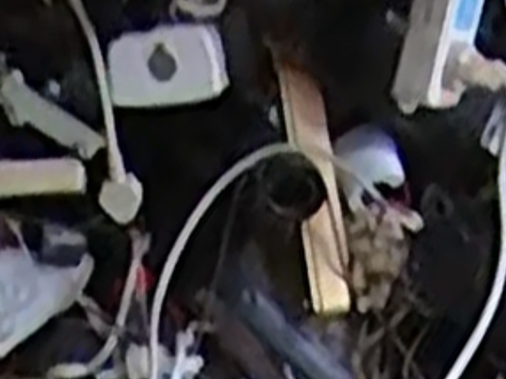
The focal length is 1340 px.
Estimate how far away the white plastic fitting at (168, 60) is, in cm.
101.3
